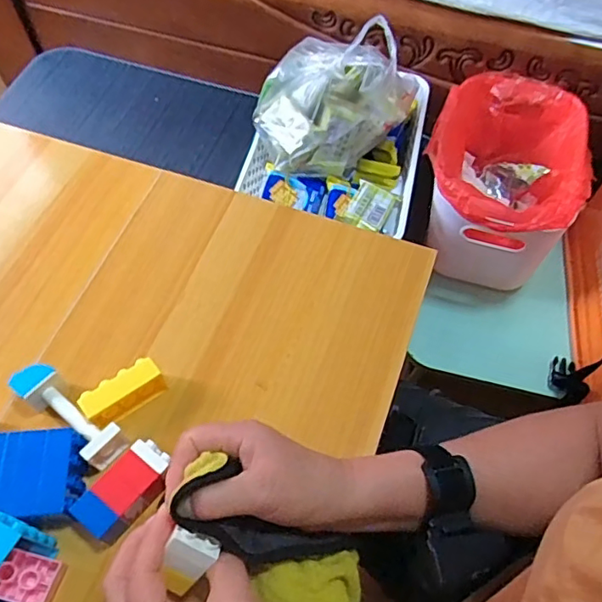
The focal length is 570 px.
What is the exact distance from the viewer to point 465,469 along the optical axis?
0.398 meters

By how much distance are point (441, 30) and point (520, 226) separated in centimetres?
32.8

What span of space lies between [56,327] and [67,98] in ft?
1.881

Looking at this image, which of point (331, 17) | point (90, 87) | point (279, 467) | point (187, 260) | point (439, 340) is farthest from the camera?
point (90, 87)

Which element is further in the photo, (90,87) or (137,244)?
(90,87)

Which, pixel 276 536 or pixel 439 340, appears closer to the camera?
pixel 276 536

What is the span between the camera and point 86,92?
3.154 feet

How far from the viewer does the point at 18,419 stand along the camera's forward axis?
47.0 cm

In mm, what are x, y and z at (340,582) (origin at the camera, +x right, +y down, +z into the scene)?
(27, 198, 383)

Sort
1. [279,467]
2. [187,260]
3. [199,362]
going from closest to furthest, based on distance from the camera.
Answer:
[279,467], [199,362], [187,260]

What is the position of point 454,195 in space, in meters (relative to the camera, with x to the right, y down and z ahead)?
(0.177, -0.119, 0.653)

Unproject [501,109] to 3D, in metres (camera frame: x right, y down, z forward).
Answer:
(0.290, -0.274, 0.827)

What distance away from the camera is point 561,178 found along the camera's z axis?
2.455 feet

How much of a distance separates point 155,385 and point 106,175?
0.254 metres

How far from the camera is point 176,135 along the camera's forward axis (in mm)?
945

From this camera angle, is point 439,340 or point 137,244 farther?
point 439,340

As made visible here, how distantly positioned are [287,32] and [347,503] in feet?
2.405

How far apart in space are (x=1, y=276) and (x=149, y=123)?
47.5cm

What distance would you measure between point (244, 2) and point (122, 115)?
0.254 m

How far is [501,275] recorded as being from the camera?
0.758 meters

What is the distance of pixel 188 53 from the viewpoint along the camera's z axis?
3.160ft

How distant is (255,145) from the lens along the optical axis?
743 mm

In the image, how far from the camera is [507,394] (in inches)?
27.95
